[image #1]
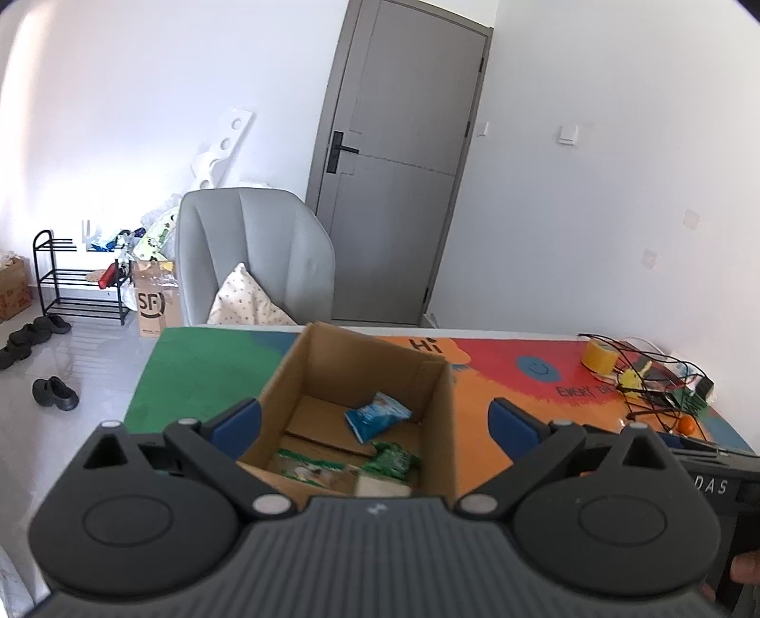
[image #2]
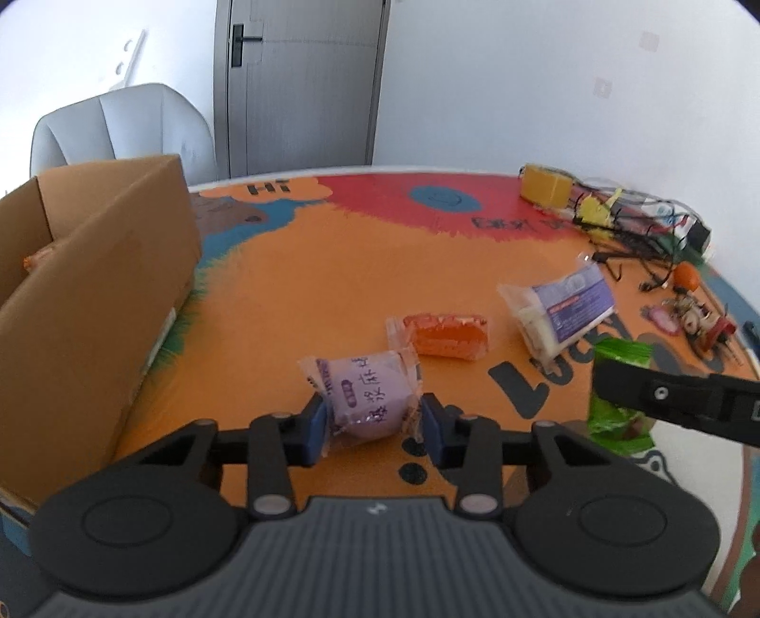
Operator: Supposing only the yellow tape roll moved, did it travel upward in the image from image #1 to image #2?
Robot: yes
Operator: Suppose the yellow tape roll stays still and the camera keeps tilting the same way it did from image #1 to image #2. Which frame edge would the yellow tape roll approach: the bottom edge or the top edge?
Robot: the top edge
